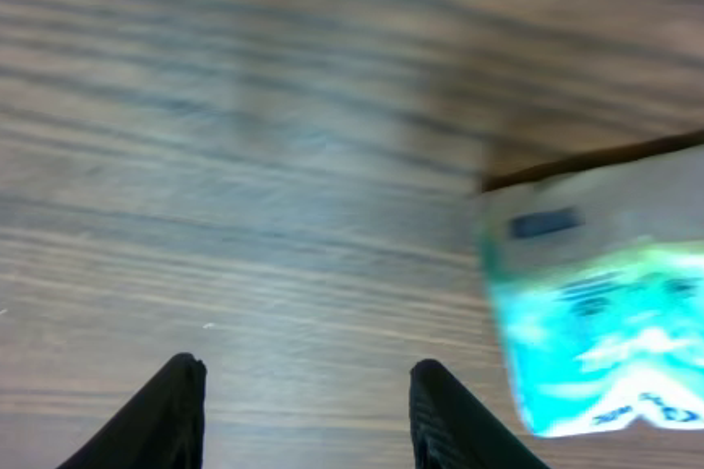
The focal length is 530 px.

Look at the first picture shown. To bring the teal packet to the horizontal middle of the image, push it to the left.
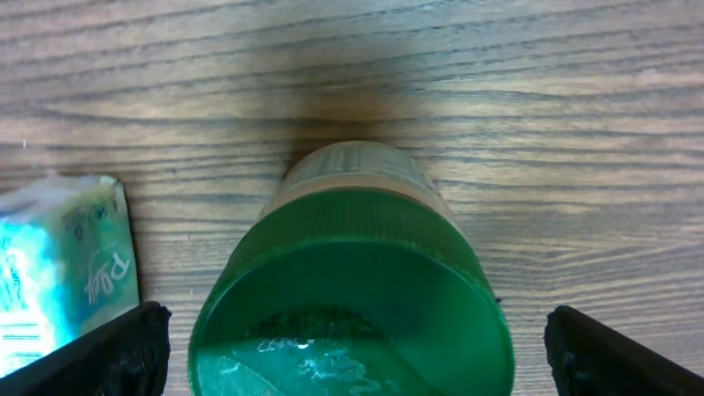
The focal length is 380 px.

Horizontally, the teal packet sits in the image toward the left.
